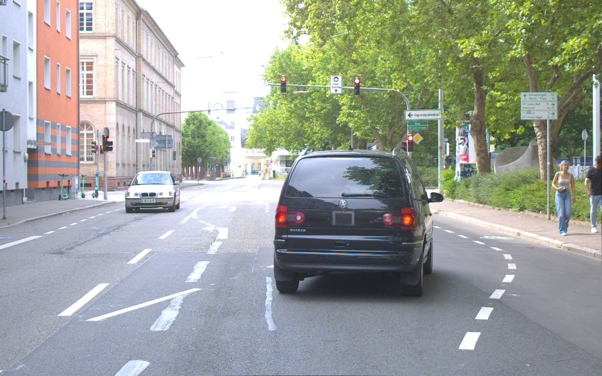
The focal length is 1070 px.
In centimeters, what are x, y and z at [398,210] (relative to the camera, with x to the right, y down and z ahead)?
(109, 29, 1185)

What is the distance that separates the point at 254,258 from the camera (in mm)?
17938

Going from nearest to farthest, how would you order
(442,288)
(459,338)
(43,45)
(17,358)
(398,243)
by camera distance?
(17,358)
(459,338)
(398,243)
(442,288)
(43,45)

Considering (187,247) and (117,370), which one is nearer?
(117,370)

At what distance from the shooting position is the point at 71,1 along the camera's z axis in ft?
161

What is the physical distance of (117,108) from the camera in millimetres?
70299

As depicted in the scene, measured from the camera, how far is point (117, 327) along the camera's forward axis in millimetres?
10257

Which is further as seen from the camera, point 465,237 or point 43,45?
point 43,45

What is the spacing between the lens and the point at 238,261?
1752cm

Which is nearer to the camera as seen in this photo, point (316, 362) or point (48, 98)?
point (316, 362)

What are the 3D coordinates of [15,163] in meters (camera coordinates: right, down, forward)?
(-10.12, -0.75, 38.39)

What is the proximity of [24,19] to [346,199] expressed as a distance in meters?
30.6

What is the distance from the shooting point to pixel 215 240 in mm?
21914

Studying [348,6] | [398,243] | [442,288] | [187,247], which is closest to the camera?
[398,243]

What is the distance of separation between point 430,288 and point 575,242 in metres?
10.3

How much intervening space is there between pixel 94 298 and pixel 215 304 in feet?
5.04

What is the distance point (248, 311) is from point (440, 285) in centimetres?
365

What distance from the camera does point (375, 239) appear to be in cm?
1185

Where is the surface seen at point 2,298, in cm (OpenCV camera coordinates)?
(-349, 134, 1269)

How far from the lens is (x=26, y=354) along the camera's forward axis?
28.9ft

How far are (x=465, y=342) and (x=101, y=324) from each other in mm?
3544

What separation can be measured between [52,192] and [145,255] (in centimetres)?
2819

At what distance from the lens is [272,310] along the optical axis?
1158 centimetres
